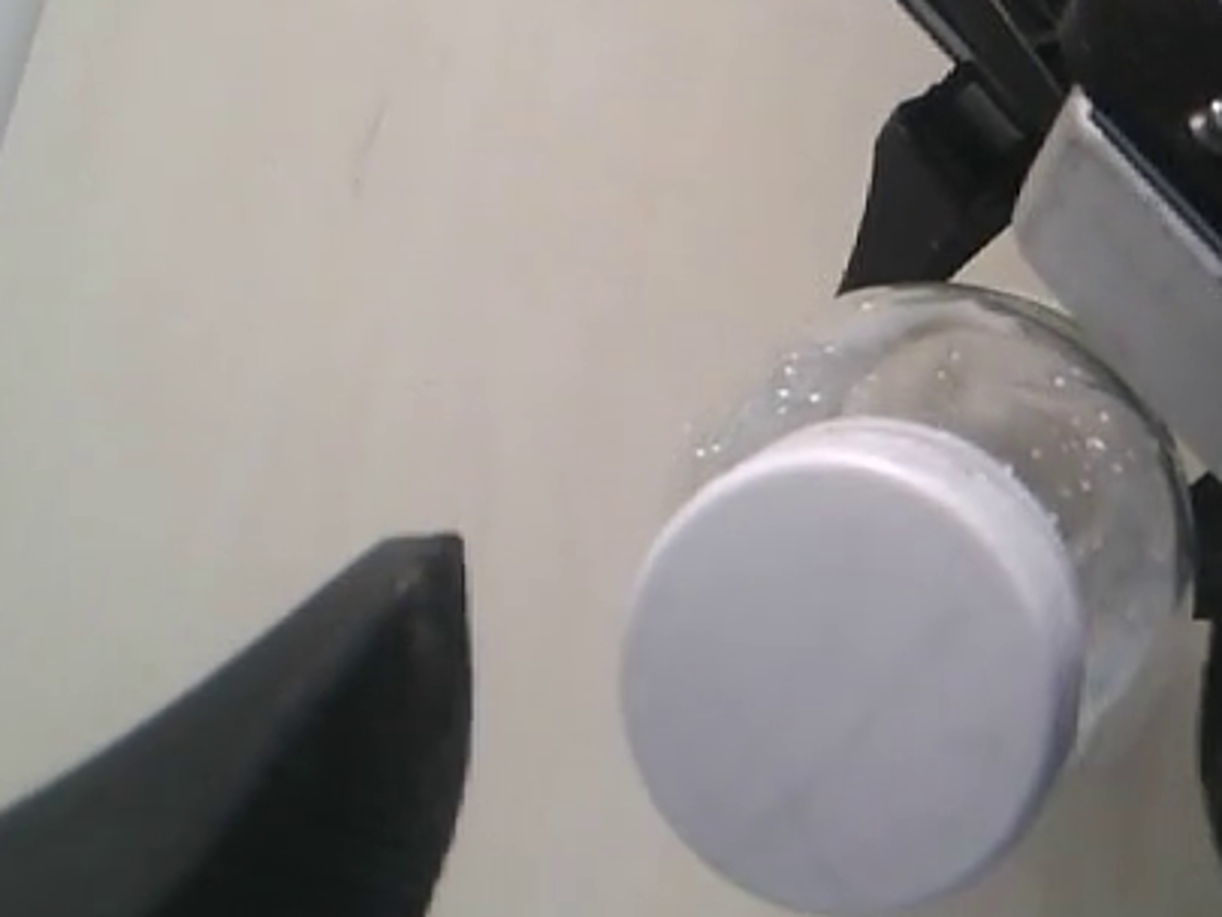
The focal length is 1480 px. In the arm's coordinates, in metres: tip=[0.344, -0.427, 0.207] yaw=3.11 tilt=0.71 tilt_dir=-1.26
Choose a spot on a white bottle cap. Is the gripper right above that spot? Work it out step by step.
White bottle cap: pixel (846, 674)
Going straight down, the gripper lands at: (892, 657)
Error right in the picture ≈ -0.004 m
Error up in the picture ≈ -0.002 m
Picture right, in the arm's axes = (cos(yaw), sin(yaw)) = (cos(3.11), sin(3.11)) = (-1.000, 0.032)
Picture up, in the arm's axes = (-sin(yaw), cos(yaw)) = (-0.032, -1.000)
Move = error right × picture right + error up × picture up = -0.004 × (-1.000, 0.032) + (-0.002) × (-0.032, -1.000) = (0.004, 0.002) m
Goal = tip + move = (0.344, -0.427) + (0.004, 0.002) = (0.348, -0.425) m
Distance to move = √(0.004² + 0.002²) = 0.004 m
Lined up (within 0.02 m)? 0.004 < 0.02, so yes
